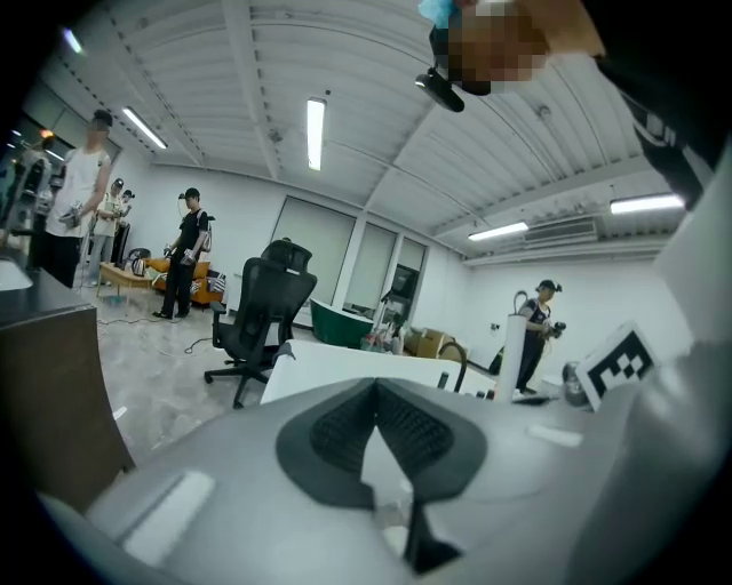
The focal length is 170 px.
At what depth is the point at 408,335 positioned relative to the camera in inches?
141.14

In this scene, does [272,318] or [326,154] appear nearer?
[272,318]

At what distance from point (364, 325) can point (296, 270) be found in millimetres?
2066

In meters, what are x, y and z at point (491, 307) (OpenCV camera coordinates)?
(2.768, 0.368, 3.459)

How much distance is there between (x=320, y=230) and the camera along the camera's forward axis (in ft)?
11.018

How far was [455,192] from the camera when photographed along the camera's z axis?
91.52 inches

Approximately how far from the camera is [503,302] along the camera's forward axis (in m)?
3.180

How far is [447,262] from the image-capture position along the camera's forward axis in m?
4.112

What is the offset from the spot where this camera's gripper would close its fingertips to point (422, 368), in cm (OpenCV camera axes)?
(37.0, 50.2, 104.4)

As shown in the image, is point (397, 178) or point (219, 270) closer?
point (397, 178)

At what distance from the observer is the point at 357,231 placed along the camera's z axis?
3500mm

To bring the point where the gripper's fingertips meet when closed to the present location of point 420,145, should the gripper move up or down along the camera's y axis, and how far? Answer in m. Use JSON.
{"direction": "up", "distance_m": 1.833}

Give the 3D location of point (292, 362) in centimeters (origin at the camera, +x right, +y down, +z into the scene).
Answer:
(-41.0, 37.4, 82.2)

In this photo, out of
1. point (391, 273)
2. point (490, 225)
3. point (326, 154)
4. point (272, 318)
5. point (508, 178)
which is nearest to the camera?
point (272, 318)

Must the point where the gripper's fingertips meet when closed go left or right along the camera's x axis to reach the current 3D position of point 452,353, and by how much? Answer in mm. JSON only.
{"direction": "right", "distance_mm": 1423}

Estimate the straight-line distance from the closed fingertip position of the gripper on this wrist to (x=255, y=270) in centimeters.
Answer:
97.5

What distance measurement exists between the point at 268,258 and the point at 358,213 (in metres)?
3.029

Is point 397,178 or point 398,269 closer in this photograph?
point 397,178

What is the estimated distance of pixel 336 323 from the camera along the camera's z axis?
2.699m

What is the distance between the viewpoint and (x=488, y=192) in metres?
2.034

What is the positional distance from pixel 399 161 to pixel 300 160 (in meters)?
1.739

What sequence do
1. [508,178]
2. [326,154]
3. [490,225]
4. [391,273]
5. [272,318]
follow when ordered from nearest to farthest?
[272,318], [508,178], [326,154], [490,225], [391,273]

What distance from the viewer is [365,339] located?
90.45 inches

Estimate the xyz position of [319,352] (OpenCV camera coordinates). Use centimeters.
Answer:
(-31.4, 37.8, 101.2)

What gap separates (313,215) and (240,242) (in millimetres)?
1573

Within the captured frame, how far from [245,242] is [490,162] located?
13.651ft

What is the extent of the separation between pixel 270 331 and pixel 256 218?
3035mm
